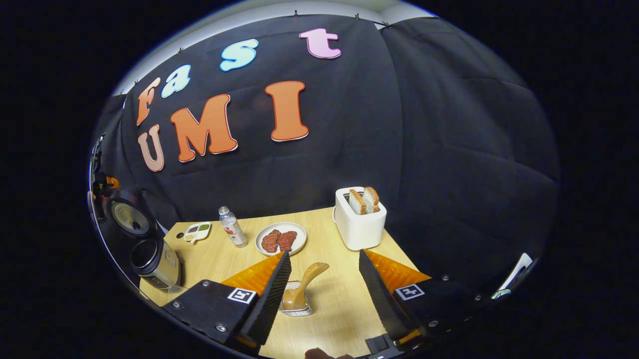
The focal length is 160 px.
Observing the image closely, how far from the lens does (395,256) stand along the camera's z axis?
0.43 m

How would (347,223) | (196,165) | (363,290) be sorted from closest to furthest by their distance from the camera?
(363,290) < (347,223) < (196,165)

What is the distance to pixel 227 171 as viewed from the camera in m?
0.67

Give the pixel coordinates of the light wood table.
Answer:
[344,309]

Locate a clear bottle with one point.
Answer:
(233, 229)

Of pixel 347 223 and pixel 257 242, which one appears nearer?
pixel 347 223

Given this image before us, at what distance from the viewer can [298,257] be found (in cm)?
48.6

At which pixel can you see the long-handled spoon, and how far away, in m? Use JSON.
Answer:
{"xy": [313, 271], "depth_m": 0.247}

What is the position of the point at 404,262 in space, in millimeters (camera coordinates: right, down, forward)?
(262, 278, 394)

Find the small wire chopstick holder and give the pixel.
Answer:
(299, 312)

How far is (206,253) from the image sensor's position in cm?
48.2

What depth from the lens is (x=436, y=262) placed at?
559 millimetres

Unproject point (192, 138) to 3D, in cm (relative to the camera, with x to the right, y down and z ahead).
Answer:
(-60.9, -24.4, 55.4)

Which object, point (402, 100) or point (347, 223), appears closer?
point (347, 223)

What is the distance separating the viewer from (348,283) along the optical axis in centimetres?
35.9

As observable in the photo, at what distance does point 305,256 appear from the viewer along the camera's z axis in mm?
487

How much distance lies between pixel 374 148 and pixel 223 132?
0.72 m

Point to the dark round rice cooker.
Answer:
[150, 257]

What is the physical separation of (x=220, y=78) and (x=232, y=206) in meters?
0.74

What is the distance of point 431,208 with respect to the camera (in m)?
0.62

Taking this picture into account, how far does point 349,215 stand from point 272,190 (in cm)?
44.6

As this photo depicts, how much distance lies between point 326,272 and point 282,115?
0.69 metres
